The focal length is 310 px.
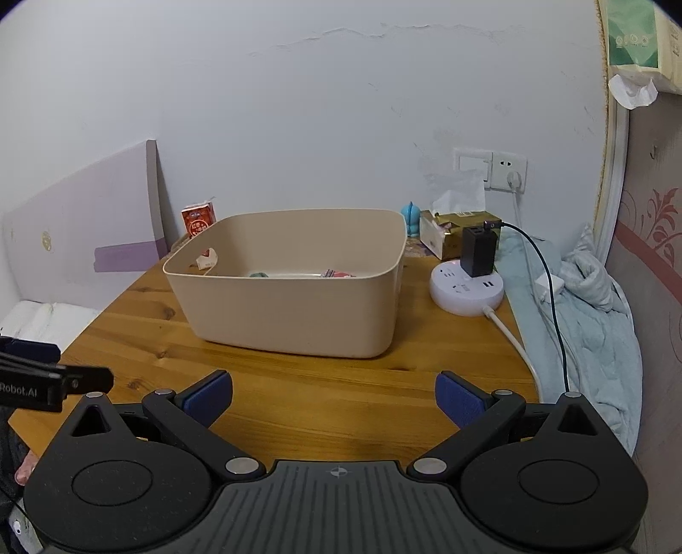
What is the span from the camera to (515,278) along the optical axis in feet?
1.835

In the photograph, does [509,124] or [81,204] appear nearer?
[509,124]

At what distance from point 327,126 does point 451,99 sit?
27.7cm

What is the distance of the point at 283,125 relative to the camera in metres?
0.648

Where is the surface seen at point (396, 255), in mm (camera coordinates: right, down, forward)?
(84, -63, 448)

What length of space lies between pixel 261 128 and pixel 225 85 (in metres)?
0.156

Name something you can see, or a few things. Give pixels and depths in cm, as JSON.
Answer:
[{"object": "beige plastic bin", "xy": [294, 311], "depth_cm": 32.0}, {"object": "round white power strip", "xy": [467, 288], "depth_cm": 41.3}, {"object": "tissue box", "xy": [452, 235], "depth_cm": 51.0}, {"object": "black charger", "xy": [480, 252], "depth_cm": 40.7}, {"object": "red milk carton", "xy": [197, 217], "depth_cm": 54.4}]

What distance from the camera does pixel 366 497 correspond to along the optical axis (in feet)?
0.161

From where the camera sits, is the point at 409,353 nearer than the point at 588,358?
Yes

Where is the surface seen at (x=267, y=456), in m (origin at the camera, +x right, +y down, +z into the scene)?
(-0.065, 0.146, 0.267)

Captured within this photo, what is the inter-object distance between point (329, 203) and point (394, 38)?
42.2cm

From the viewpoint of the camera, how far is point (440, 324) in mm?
401

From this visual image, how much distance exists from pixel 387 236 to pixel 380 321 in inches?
6.79

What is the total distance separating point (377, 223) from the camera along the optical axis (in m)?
0.449

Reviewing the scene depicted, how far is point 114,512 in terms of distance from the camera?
0.118 feet

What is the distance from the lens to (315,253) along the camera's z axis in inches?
19.71

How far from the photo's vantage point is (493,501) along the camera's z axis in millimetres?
44

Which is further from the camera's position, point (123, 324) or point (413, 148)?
point (413, 148)
